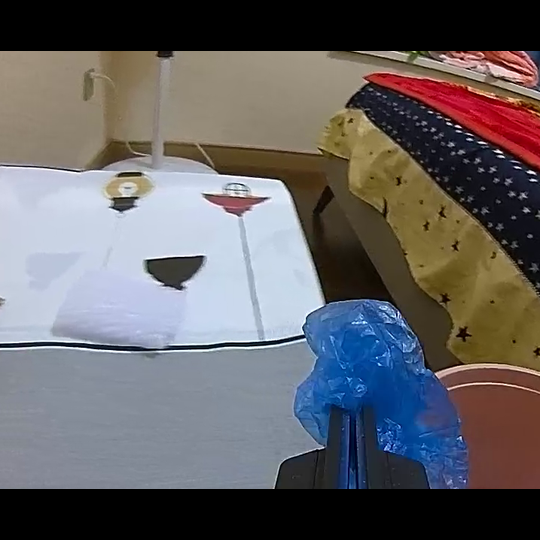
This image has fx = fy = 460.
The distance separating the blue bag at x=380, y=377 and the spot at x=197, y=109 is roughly 154.9 centimetres.
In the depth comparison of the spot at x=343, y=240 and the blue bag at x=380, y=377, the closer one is the blue bag at x=380, y=377.
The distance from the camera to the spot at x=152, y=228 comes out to 47.6 centimetres.
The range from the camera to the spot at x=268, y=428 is 27.1 centimetres.
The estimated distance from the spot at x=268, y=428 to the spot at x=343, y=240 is 108.2 centimetres.
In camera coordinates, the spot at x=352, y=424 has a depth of 11.3 centimetres.
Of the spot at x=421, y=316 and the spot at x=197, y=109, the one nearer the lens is the spot at x=421, y=316.
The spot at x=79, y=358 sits 30.8 centimetres from the camera.
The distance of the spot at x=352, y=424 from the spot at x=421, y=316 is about 59.7 centimetres.
